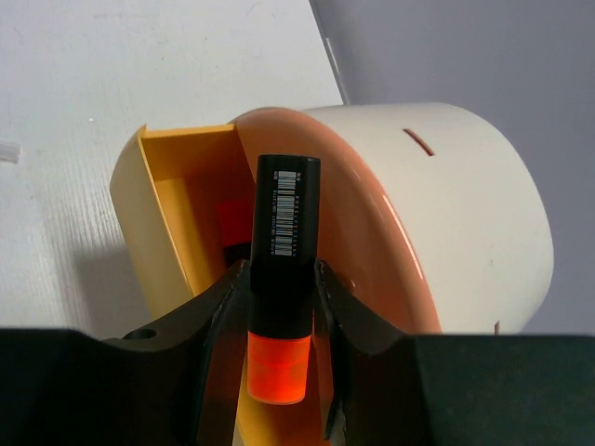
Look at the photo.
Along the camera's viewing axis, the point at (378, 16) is 20.2 inches out.
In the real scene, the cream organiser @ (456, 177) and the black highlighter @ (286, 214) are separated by 4.3 inches, point to point.
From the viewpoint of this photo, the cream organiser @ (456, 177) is 7.7 inches away.
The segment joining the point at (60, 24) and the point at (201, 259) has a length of 11.1 inches.
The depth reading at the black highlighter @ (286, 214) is 5.3 inches.
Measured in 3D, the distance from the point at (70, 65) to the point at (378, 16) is 15.8 inches.
